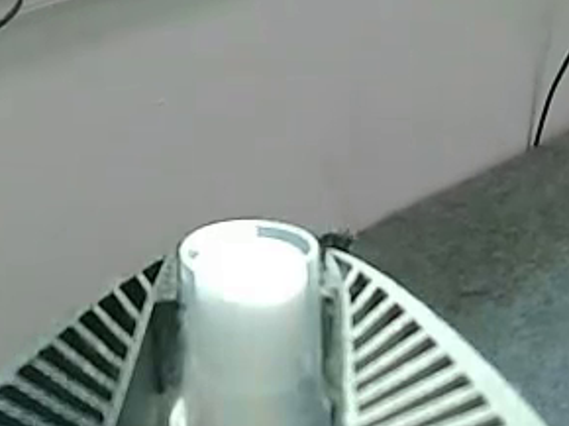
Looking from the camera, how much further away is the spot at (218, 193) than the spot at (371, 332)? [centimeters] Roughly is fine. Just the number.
42
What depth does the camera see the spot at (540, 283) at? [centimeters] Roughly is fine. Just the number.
58
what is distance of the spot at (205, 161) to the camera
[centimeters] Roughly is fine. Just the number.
52
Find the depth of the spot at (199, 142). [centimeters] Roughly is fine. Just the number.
51
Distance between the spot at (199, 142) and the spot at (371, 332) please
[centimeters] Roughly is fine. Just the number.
41
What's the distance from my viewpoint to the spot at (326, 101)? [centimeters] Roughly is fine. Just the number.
56
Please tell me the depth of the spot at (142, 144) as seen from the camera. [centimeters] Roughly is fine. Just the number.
49
